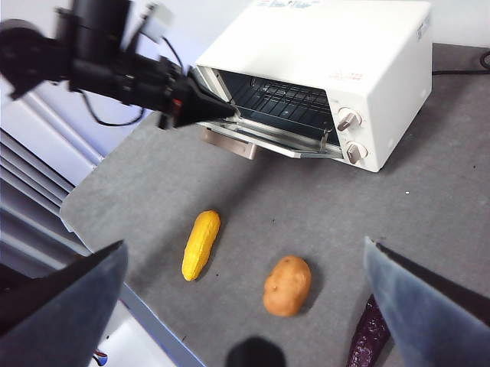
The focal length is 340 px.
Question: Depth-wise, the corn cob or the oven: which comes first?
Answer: oven

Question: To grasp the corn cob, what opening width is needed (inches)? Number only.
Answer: 1.8

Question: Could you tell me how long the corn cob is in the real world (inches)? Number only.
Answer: 5.2

